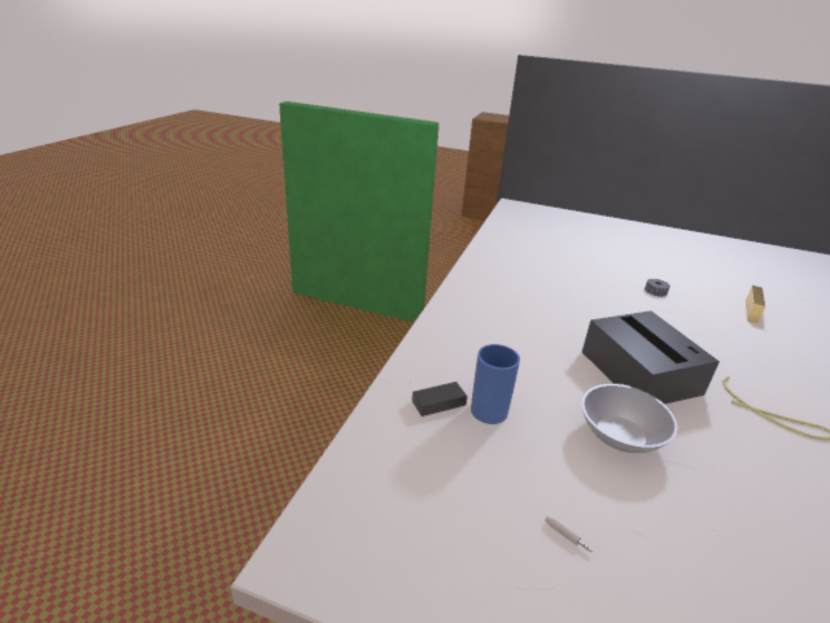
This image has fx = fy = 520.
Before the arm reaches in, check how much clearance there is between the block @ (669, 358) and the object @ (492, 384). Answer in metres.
0.17 meters
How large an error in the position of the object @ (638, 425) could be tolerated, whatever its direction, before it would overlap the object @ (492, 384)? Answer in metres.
0.08 meters
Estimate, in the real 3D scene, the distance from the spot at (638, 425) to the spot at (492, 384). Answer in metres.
0.20 meters
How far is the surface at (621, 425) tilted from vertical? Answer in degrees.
89°
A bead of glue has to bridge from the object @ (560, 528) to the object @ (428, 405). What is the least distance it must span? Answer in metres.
0.18 meters
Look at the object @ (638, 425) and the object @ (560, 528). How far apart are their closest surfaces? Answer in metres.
0.12 meters
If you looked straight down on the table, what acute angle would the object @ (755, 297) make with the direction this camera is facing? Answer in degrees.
25°
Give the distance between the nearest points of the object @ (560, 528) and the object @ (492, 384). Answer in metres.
0.14 meters
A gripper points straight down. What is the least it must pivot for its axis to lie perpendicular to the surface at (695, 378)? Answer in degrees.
90°
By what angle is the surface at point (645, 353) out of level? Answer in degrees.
0°
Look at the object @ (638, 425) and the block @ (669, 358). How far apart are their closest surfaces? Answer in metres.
0.01 meters
